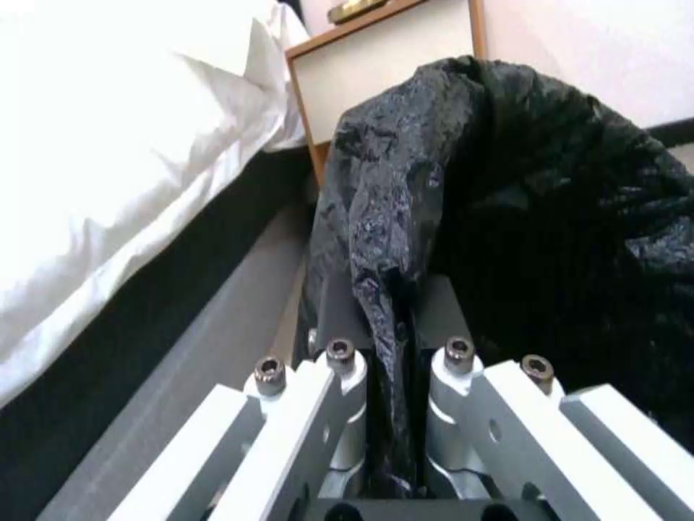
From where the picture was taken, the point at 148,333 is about 20.2 in away.
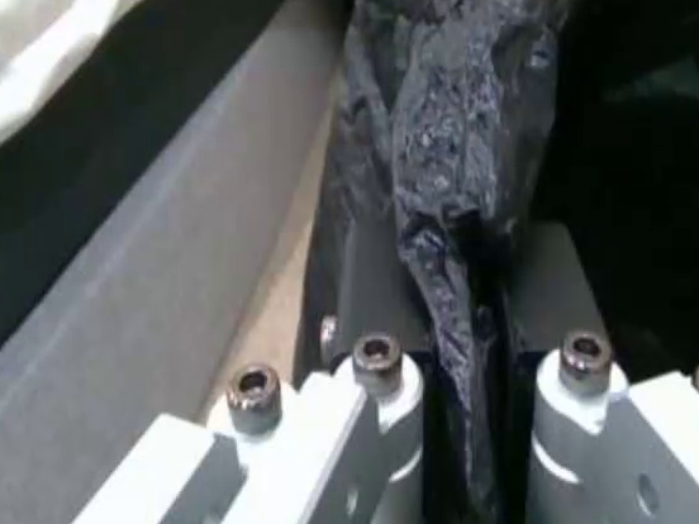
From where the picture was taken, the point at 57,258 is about 21.8 in away.
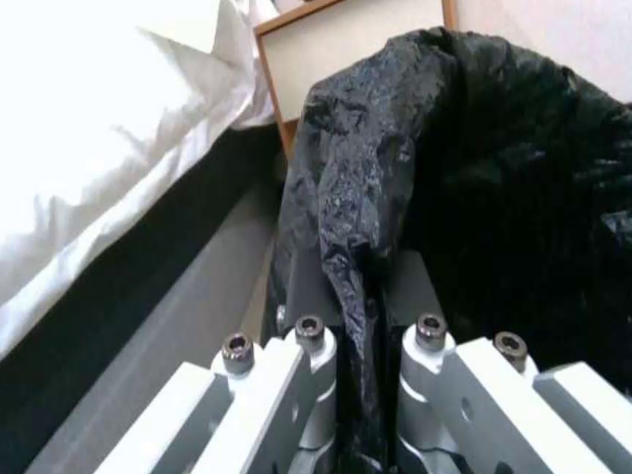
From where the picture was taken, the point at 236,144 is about 32.5 in away.
